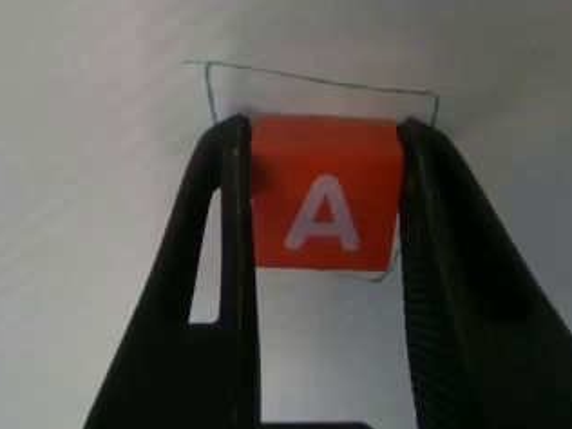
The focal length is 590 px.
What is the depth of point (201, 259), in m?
0.142
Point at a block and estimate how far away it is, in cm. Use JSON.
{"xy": [326, 160], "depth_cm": 11.2}
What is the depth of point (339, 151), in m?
0.112
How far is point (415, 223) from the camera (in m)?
0.104
